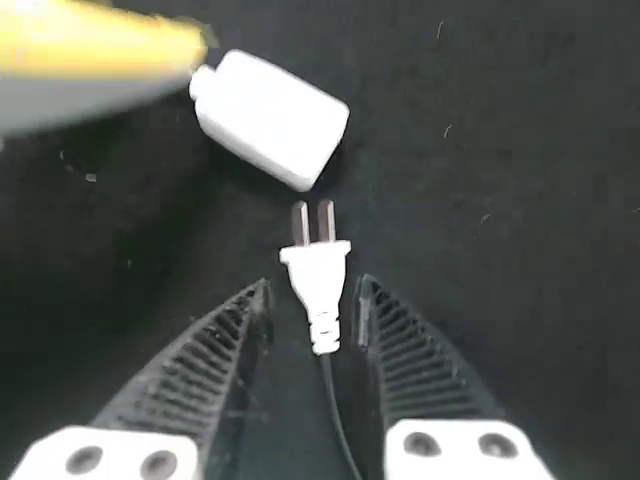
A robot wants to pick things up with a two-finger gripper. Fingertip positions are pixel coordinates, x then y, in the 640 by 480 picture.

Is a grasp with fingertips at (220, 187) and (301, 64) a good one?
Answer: Yes

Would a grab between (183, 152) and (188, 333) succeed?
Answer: No

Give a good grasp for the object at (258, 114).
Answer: [[224, 182], [298, 68]]

